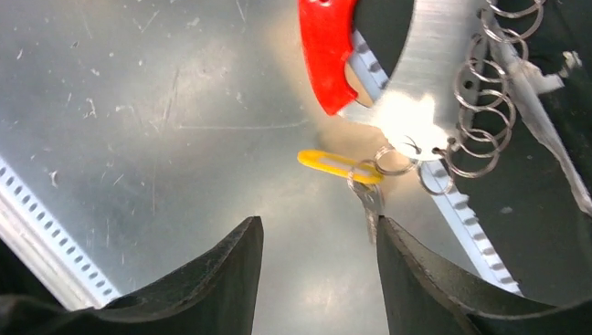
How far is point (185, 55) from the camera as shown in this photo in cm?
24.3

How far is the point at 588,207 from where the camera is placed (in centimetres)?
17.7

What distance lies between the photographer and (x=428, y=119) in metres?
0.192

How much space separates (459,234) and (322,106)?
0.345ft

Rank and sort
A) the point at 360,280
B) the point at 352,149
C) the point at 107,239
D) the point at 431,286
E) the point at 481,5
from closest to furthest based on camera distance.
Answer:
1. the point at 431,286
2. the point at 481,5
3. the point at 352,149
4. the point at 360,280
5. the point at 107,239

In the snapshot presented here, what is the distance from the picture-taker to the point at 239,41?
0.223 metres

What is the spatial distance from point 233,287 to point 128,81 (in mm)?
214

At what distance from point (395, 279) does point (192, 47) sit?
0.187m

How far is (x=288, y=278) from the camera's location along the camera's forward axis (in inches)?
11.41

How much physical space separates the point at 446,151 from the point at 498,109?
0.103ft

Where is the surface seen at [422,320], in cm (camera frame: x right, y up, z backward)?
(2.7, -3.2, -8.0)

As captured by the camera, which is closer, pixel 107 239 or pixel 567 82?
pixel 567 82

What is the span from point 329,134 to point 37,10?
21.9 cm

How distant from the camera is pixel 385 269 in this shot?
0.417ft

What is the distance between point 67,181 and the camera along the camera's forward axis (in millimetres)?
356

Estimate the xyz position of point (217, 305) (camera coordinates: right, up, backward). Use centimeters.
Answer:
(-1.7, -3.0, -8.7)

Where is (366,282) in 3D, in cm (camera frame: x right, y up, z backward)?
(4.8, -7.8, -26.1)

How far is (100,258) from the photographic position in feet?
1.286

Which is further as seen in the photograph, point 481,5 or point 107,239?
point 107,239

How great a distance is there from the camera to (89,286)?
42.9 centimetres

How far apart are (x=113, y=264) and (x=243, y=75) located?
0.258m

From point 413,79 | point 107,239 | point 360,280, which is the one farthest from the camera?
point 107,239

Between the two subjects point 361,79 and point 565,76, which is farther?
point 361,79
